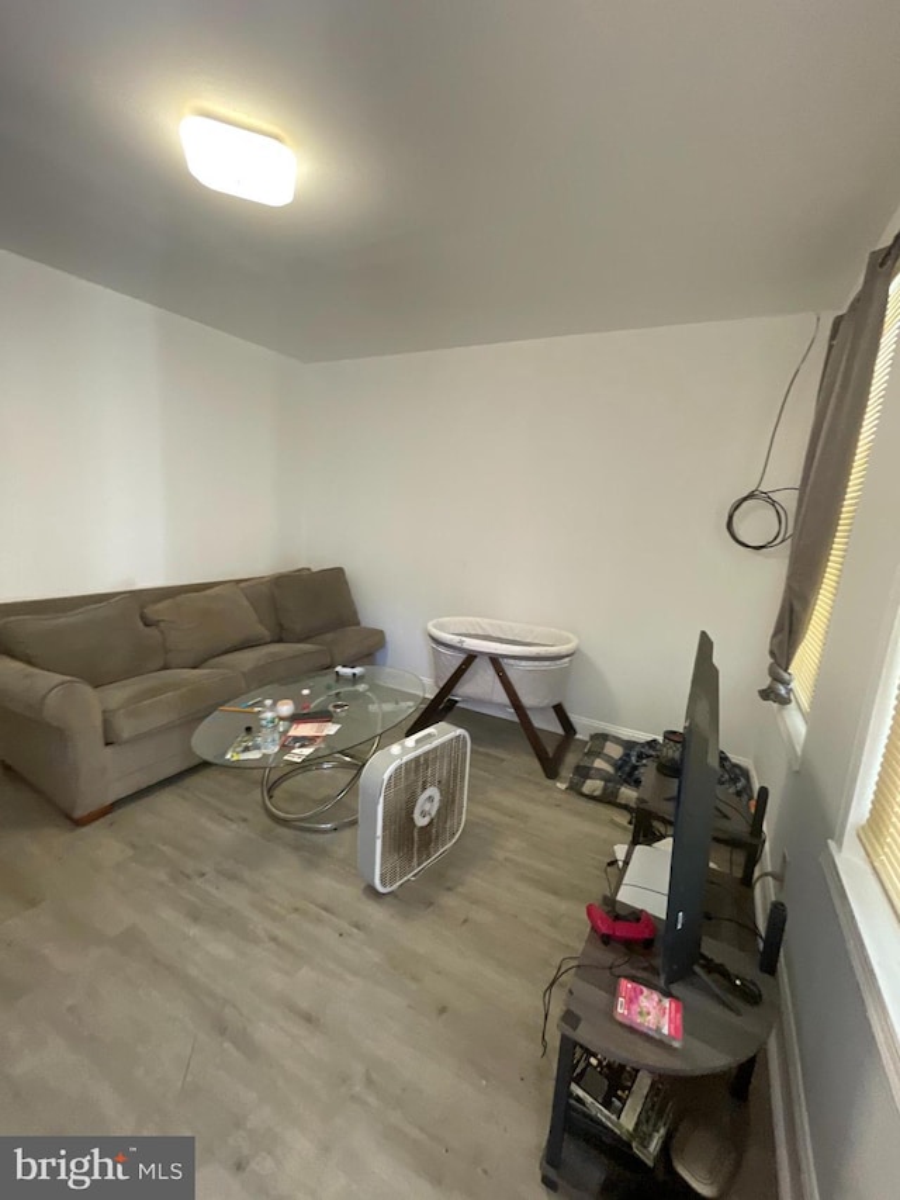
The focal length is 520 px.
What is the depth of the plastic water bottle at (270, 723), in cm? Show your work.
Endpoints: (268, 699), (270, 754)
Physical size ~ 22.4 cm
Size in the image = sqrt((270 - 268)**2 + (754 - 699)**2) = 55 px
Depth = focal length * physical size / size in the image = 520 * 22.4 / 55 = 211.8 cm
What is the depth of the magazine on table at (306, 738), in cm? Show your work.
Endpoints: (327, 719), (287, 762)
Physical size ~ 24.0 cm
Size in the image = sqrt((327 - 287)**2 + (762 - 719)**2) = 59 px
Depth = focal length * physical size / size in the image = 520 * 24.0 / 59 = 211.5 cm
